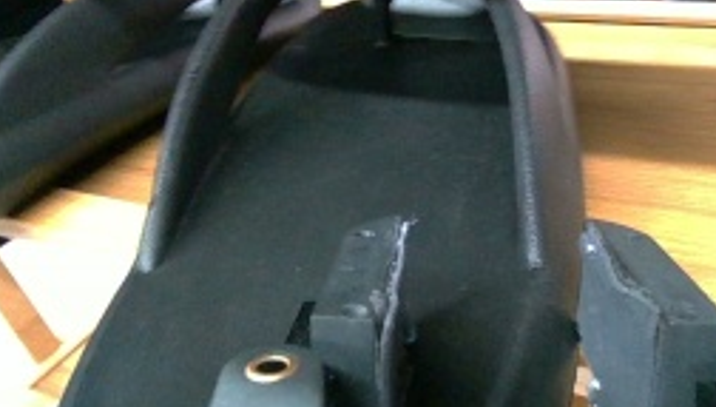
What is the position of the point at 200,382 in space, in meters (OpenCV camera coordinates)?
(-0.034, 0.039, 0.140)

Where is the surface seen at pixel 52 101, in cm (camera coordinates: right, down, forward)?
(-10.1, -3.4, 22.2)

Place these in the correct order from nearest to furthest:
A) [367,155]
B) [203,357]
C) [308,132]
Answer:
1. [203,357]
2. [367,155]
3. [308,132]

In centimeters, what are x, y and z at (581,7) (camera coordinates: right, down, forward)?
(11.1, -9.8, 30.0)

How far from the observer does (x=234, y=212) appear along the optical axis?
0.645 ft

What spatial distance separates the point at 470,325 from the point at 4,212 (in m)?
0.169

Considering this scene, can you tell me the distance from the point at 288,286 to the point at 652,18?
21.3cm

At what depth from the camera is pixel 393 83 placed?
235mm

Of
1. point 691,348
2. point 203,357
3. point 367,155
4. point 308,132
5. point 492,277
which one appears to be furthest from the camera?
point 308,132

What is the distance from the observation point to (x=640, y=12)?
0.278 m

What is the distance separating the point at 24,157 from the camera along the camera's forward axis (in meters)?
0.212

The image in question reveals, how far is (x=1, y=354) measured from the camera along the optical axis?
466mm

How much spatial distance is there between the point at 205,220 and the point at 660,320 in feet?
0.499

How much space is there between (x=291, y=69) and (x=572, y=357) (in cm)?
18.8

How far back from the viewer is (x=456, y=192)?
173mm

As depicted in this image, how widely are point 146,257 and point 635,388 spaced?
0.146 meters

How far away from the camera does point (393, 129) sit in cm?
21.2

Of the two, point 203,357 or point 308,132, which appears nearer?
point 203,357

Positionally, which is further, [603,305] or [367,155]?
[367,155]

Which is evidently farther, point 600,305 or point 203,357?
point 203,357

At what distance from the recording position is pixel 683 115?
0.201 metres

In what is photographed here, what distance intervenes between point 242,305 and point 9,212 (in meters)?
0.100

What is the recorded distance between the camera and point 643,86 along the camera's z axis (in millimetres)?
222
